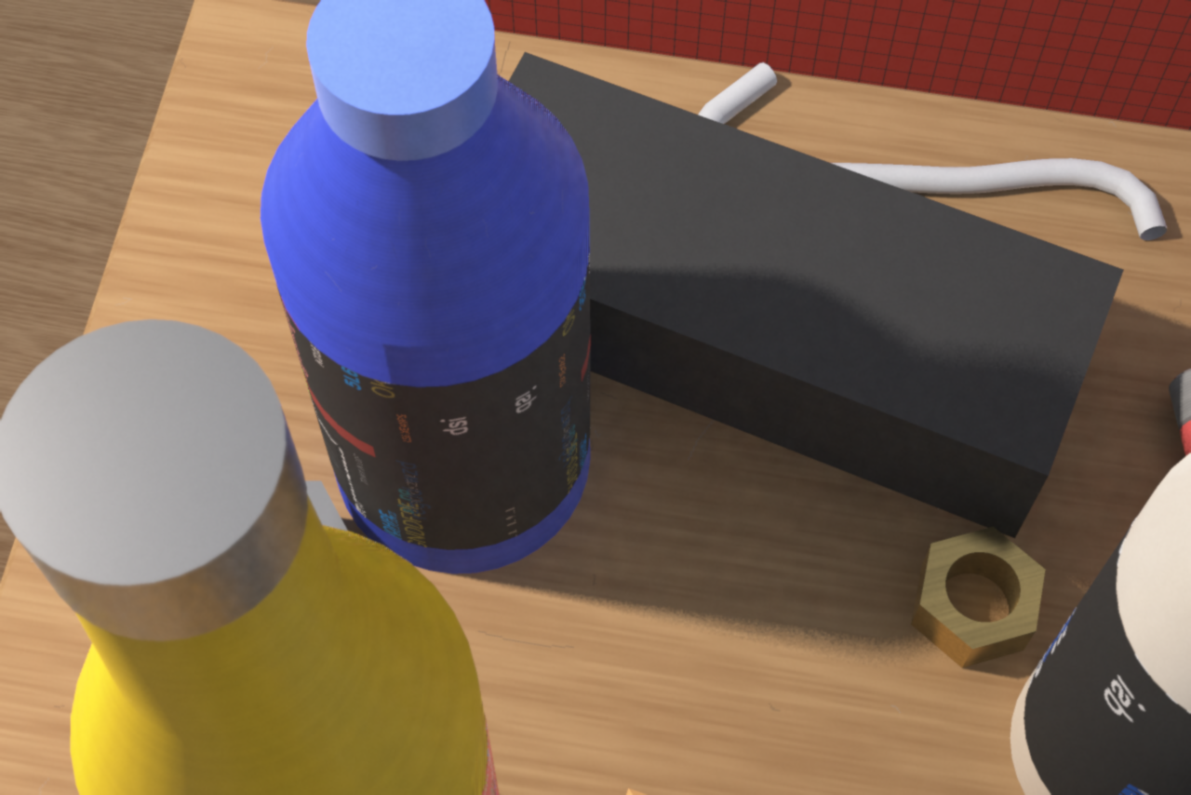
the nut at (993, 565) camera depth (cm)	42.7
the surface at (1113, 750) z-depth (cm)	35.7
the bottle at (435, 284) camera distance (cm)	32.6
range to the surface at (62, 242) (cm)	123.2
